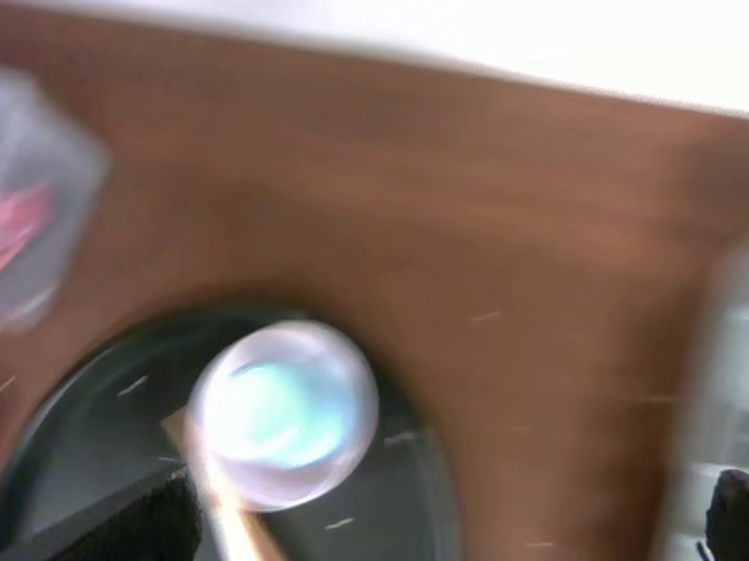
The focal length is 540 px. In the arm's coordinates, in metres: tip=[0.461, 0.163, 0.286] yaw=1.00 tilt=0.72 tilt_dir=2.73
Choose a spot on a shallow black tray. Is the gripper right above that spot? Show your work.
Shallow black tray: at (370, 543)
Going straight down, the gripper lands at: (513, 464)
Offset right in the image: about -0.100 m
Offset up in the image: about -0.053 m
Image right, in the arm's axes = (cos(yaw), sin(yaw)) = (cos(1.00), sin(1.00)) = (0.540, 0.841)
Image up, in the arm's axes = (-sin(yaw), cos(yaw)) = (-0.841, 0.540)
Move = offset right * image right + offset up * image up = -0.100 * (0.540, 0.841) + (-0.053) * (-0.841, 0.540) = (-0.009, -0.113) m
Target = tip + move = (0.461, 0.163) + (-0.009, -0.113) = (0.452, 0.050) m
Length of the move = sqrt((-0.009)^2 + (-0.113)^2) = 0.113 m
Lined up (within 0.02 m)? 0.113 >= 0.02, so no
